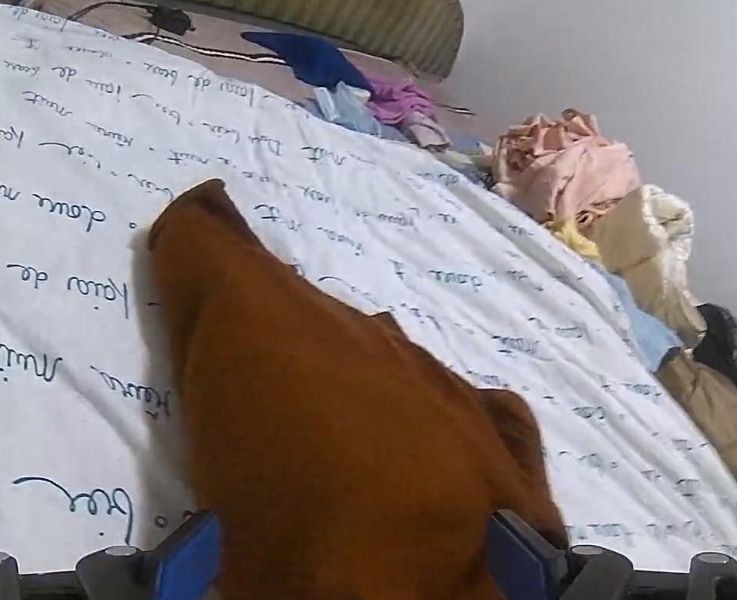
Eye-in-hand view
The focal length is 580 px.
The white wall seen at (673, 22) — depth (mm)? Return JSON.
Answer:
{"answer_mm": 1708}
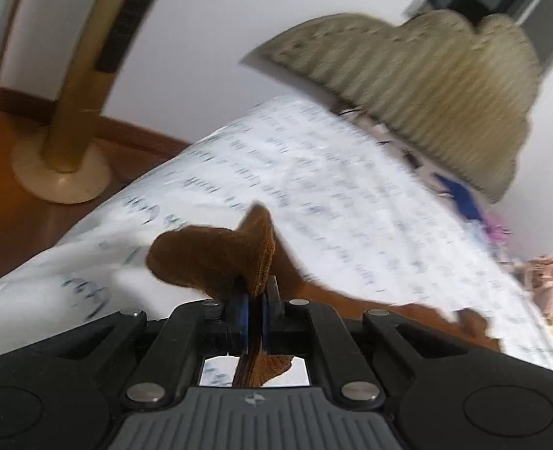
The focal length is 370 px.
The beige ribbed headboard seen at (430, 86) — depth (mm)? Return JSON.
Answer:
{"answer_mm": 1261}
